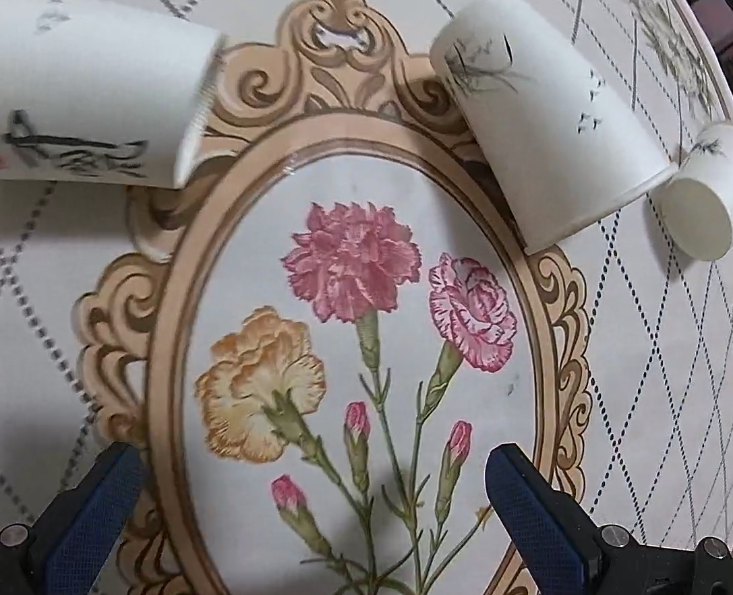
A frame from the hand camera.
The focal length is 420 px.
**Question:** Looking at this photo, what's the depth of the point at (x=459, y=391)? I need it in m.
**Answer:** 0.158 m.

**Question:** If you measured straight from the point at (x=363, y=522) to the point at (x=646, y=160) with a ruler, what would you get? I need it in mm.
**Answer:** 166 mm.

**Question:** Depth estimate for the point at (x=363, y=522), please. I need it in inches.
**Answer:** 5.7 in.

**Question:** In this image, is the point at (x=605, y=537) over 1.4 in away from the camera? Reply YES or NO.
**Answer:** YES.

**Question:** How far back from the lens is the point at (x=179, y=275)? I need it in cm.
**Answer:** 13.2 cm.

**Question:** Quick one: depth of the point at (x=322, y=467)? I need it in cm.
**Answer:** 14.1 cm.

